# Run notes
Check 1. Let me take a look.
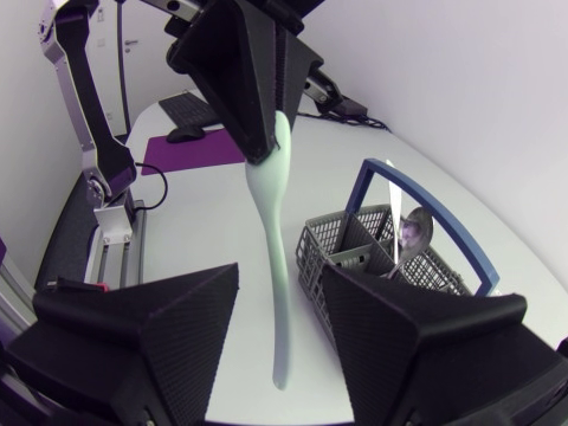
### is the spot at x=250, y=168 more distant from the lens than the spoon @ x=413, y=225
No.

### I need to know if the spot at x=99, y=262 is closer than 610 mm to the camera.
Yes.

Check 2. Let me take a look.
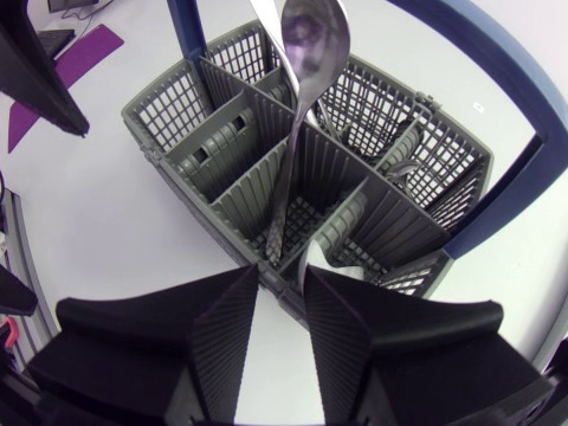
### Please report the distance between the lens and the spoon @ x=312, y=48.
112 mm or so.

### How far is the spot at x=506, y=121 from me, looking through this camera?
It's roughly 285 mm from the lens.

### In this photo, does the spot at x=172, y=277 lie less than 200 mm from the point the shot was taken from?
No.

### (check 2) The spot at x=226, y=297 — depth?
Around 64 mm.

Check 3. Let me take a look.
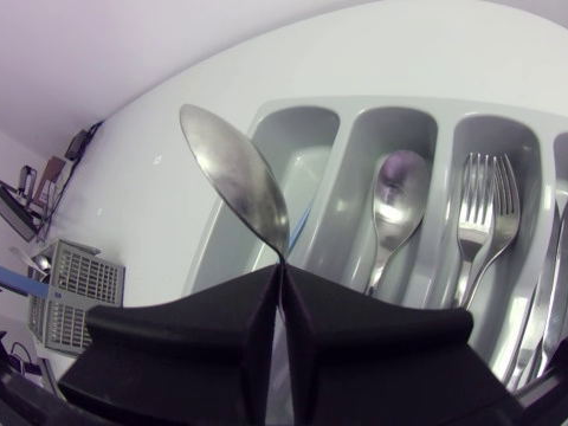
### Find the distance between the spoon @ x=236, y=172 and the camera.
80 mm.

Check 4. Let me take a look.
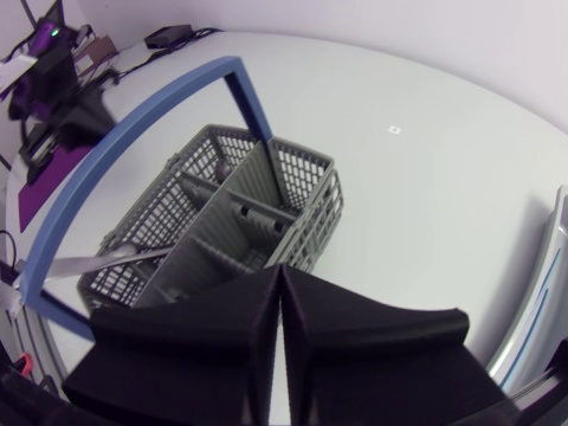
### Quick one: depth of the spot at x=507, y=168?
It's about 303 mm away.

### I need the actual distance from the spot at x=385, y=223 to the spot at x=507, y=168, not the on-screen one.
approx 235 mm

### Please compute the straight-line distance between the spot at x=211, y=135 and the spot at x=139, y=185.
216 mm or so.

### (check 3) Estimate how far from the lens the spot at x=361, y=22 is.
Estimated at 288 mm.

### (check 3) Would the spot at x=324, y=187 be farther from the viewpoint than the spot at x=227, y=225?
No.

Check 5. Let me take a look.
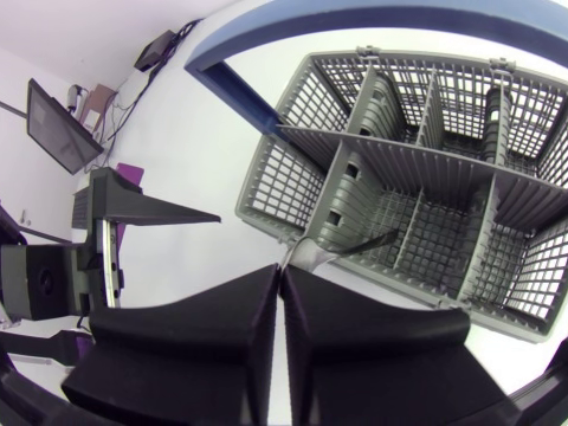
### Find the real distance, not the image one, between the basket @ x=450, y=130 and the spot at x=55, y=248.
Around 332 mm.

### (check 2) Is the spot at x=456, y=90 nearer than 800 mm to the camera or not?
Yes.

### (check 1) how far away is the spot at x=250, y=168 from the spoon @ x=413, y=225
Looks like 244 mm.

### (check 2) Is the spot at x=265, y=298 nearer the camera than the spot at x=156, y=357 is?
No.

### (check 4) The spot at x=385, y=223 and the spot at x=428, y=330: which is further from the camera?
The spot at x=385, y=223 sits farther back.

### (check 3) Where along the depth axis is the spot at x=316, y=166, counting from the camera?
Its depth is about 236 mm.

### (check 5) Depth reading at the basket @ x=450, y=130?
The camera is 210 mm from the basket @ x=450, y=130.

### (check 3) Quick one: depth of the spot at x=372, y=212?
Around 178 mm.

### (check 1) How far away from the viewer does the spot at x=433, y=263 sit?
I'd say 317 mm.

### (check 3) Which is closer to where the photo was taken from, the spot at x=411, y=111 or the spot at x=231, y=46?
The spot at x=411, y=111 is closest.

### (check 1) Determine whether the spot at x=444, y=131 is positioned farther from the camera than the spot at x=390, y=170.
Yes.

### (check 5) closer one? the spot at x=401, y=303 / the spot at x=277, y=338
The spot at x=401, y=303 is nearer the lens.

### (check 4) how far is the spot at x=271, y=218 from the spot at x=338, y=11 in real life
Around 596 mm, point to point.

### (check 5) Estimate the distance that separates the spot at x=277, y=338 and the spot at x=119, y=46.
The distance is about 1485 mm.

